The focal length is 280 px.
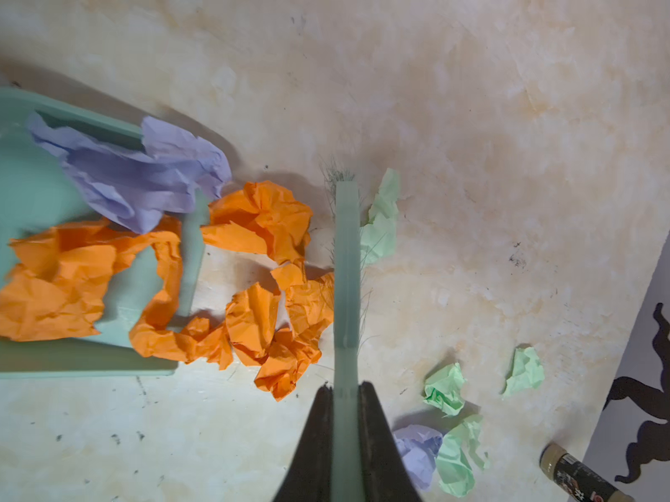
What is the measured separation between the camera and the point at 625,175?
0.337 meters

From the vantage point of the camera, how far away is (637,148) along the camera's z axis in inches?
13.27

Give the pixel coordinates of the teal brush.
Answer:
[346, 269]

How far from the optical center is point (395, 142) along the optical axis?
0.234 m

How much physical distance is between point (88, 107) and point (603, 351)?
58.4 centimetres

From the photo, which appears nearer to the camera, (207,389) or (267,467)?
(207,389)

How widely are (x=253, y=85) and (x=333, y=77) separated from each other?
0.060m

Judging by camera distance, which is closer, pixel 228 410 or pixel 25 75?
pixel 25 75

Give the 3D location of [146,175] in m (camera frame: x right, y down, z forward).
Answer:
(-0.112, -0.043, 0.171)

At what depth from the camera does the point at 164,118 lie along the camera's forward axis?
0.182 m

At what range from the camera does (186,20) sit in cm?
17.7

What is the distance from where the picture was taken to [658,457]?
1.248ft

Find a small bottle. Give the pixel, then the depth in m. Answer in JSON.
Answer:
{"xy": [581, 474], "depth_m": 0.323}

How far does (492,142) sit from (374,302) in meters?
0.186

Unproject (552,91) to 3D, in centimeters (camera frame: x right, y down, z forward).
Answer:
(22.9, -15.7, 28.1)

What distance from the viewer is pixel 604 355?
1.224ft

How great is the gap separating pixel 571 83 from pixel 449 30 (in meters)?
0.165

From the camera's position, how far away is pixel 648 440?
392 mm

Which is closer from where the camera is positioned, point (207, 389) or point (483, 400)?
point (207, 389)
